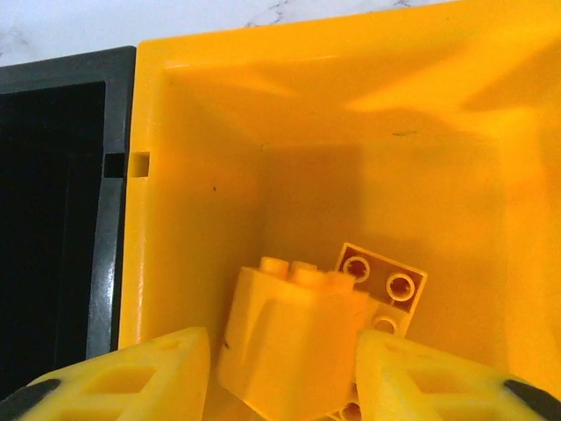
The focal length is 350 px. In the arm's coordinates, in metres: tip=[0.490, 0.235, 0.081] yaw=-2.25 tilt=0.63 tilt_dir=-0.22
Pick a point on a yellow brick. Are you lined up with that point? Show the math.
Yellow brick: at (288, 324)
Spot straight below the gripper: (288, 342)
Offset right in the picture ≈ 0.000 m
Offset up in the picture ≈ 0.005 m
Picture right, in the arm's axes = (cos(yaw), sin(yaw)) = (cos(-2.25), sin(-2.25)) = (-0.628, -0.778)
Picture up, in the arm's axes = (-sin(yaw), cos(yaw)) = (0.778, -0.628)
Move = offset right × picture right + offset up × picture up = 0.000 × (-0.628, -0.778) + 0.005 × (0.778, -0.628) = (0.004, -0.003) m
Goal = tip + move = (0.490, 0.235) + (0.004, -0.003) = (0.494, 0.232) m
Length of the move = √(0.004² + (-0.003)²) = 0.005 m
Lined up (within 0.02 m)? 0.005 < 0.02, so yes
